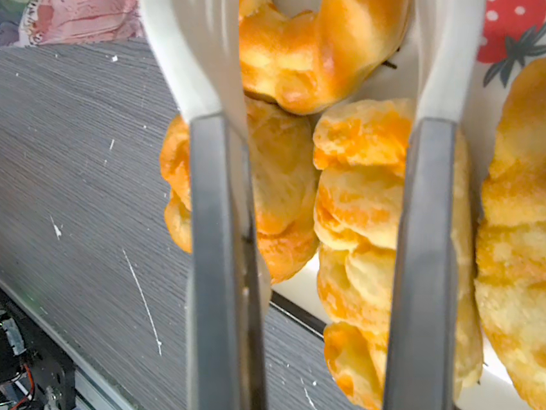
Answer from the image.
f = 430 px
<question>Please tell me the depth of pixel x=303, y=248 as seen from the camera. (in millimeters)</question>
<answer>183 mm</answer>
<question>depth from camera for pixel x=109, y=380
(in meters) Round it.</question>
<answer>0.41 m</answer>
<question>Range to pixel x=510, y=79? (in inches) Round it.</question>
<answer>6 in</answer>
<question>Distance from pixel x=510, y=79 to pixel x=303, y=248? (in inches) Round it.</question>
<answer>4 in</answer>
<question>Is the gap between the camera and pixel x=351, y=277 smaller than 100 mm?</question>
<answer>no</answer>
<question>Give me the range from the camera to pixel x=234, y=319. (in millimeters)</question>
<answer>71 mm</answer>
